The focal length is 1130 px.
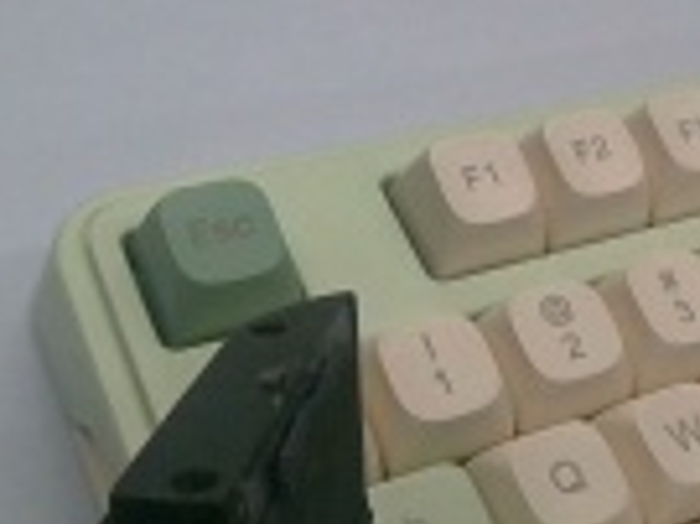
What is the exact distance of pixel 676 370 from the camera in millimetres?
150

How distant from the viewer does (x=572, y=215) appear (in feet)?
0.533

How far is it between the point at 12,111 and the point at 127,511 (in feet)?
0.518

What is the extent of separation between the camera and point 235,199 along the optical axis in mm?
151

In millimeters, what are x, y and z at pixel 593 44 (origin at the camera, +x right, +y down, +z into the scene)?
(55, -48, 250)

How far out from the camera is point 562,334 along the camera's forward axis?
0.146 metres

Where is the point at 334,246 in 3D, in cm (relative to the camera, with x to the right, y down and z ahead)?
(-0.1, -0.2, 16.1)

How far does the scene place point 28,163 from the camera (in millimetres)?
209

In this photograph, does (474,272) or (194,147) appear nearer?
(474,272)

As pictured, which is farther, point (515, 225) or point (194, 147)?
point (194, 147)

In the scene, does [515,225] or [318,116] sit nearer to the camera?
[515,225]

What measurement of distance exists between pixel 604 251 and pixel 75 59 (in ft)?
0.373

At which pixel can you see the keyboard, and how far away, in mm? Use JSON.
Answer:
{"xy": [687, 236], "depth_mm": 169}

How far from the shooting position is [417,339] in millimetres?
143

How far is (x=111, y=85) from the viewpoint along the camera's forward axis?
0.735 feet

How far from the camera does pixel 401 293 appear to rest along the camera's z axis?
157 millimetres

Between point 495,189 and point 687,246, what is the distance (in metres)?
0.033

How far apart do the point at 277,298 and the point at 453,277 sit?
1.03 inches
